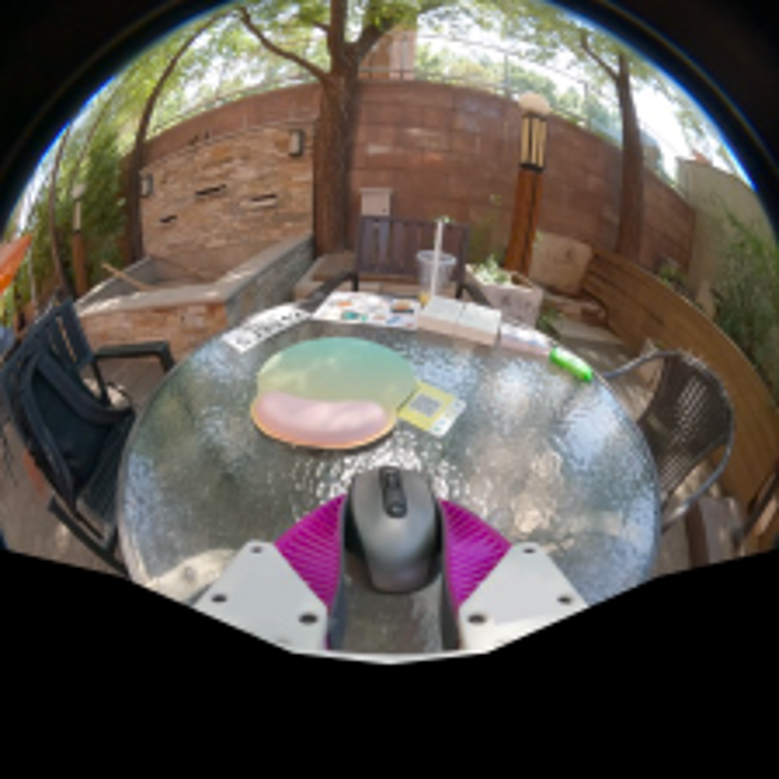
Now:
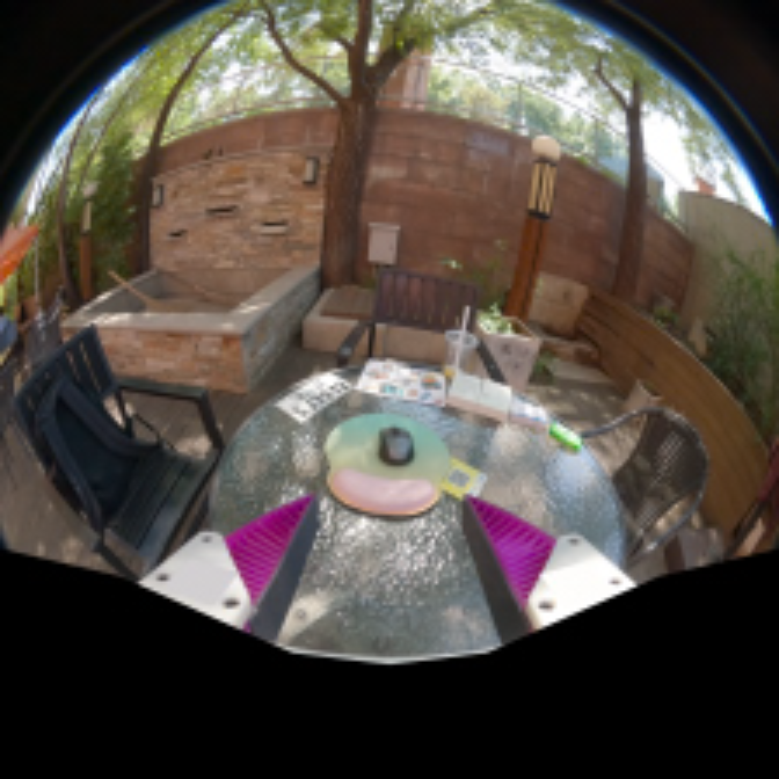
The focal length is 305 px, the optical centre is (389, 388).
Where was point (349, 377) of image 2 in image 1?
[308, 307]
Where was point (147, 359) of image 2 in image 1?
[137, 339]
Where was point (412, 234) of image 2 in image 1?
[404, 198]
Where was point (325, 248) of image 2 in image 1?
[316, 217]
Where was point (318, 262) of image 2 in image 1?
[309, 231]
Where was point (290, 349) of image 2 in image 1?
hidden
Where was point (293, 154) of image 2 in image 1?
[278, 129]
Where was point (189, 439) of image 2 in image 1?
hidden
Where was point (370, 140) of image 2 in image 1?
[355, 110]
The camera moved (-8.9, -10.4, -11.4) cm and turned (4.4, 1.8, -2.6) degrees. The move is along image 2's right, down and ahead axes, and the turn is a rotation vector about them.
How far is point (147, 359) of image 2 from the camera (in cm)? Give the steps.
In image 1: (137, 339)
Lens distortion: too large to triangulate
Depth by eye ≈ 168.0 cm
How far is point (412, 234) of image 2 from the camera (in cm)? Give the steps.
In image 1: (404, 198)
Lens distortion: too large to triangulate
Depth by eye ≈ 310.6 cm
